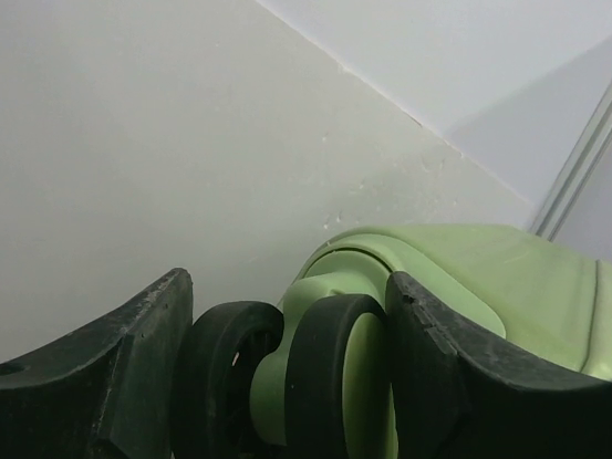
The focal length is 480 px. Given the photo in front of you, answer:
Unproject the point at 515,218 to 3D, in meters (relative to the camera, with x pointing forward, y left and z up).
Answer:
(0.676, -0.292, 0.016)

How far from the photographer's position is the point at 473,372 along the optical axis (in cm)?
7.1

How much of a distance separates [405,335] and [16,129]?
0.752 ft

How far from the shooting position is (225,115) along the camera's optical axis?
0.318 m

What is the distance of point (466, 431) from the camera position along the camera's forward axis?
0.070m

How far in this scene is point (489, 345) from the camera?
89 millimetres

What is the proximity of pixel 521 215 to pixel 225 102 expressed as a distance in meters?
0.521

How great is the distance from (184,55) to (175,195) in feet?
0.290

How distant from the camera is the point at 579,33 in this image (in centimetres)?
58.8

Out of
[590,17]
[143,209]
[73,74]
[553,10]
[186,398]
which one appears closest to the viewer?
[186,398]

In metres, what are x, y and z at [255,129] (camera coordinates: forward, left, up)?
(0.338, 0.036, 0.071)

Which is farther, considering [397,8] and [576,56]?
[576,56]

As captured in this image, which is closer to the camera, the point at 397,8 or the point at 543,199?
the point at 397,8

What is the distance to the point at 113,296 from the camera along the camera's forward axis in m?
0.311

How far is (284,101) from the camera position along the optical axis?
1.139ft

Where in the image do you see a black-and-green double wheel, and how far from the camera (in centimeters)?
(327,384), 10.2 centimeters

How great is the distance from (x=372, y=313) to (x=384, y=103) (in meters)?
0.327

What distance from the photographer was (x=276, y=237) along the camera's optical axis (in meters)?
0.388
